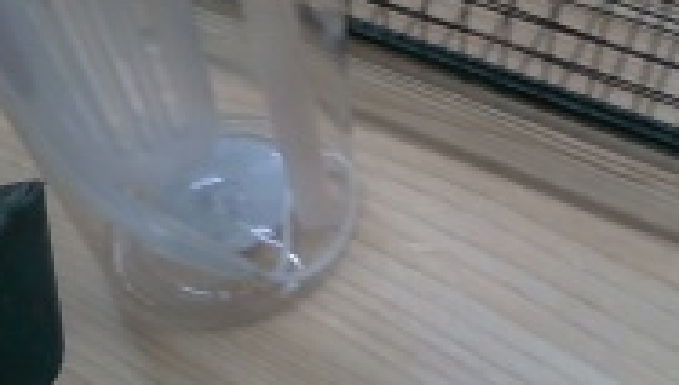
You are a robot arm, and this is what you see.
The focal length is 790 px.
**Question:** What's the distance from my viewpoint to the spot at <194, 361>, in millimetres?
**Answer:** approx. 194 millimetres

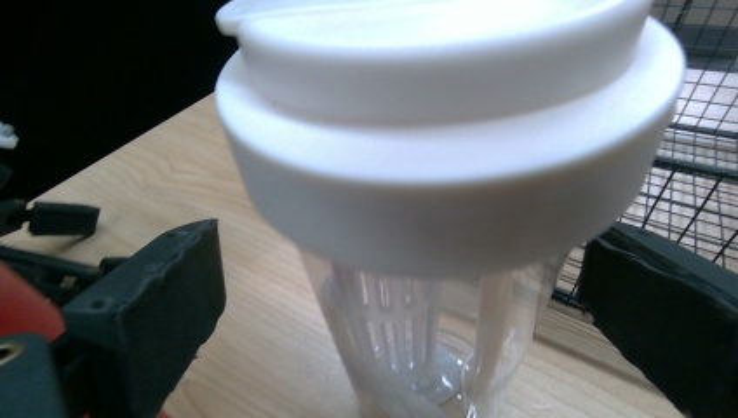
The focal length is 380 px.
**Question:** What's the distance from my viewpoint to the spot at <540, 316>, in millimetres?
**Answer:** approx. 202 millimetres

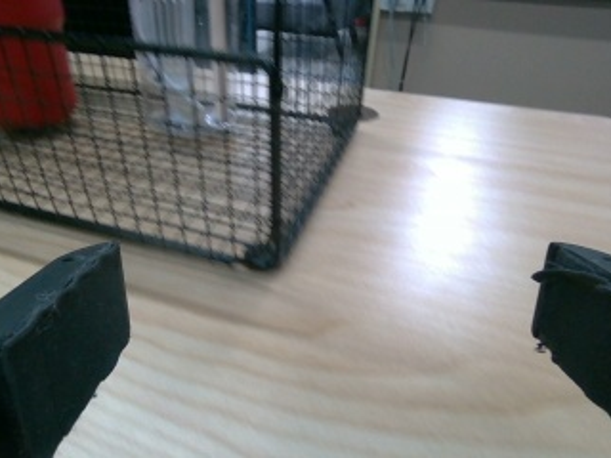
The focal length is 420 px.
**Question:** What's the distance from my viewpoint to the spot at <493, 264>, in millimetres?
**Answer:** approx. 218 millimetres

